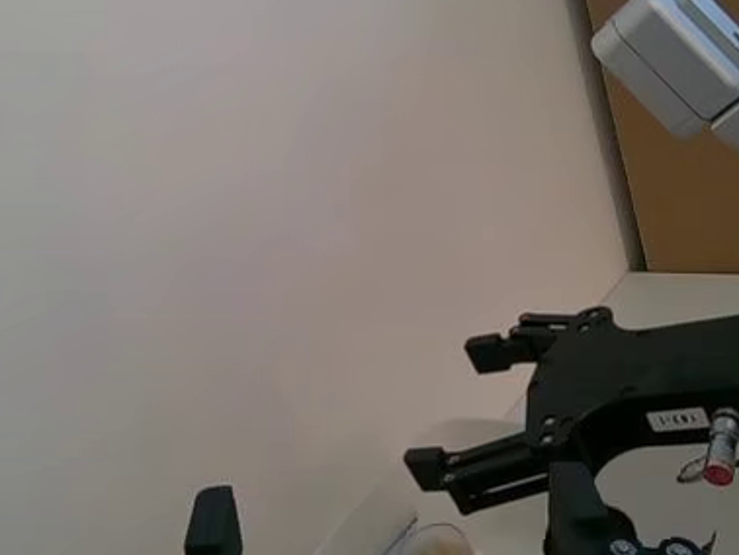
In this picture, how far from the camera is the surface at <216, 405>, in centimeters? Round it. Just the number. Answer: 52
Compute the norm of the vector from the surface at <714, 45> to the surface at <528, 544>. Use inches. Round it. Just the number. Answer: 17
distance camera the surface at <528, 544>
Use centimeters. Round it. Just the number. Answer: 57
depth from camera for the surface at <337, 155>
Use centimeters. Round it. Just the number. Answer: 59
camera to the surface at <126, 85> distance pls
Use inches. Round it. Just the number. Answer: 18
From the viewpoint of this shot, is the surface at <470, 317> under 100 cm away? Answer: yes
